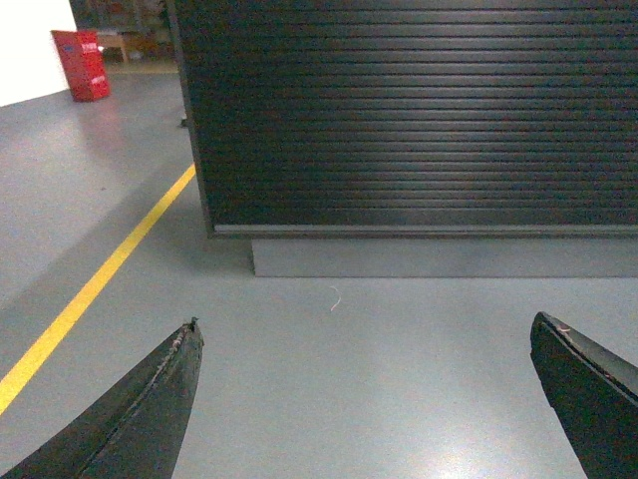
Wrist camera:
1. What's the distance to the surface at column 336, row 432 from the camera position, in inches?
28 in
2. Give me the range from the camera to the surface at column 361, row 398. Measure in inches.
30 in
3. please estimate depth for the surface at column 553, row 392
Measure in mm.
90 mm
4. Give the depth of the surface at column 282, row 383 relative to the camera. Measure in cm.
79 cm
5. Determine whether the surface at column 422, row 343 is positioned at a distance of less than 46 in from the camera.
yes
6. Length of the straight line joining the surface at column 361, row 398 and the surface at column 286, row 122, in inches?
22 in
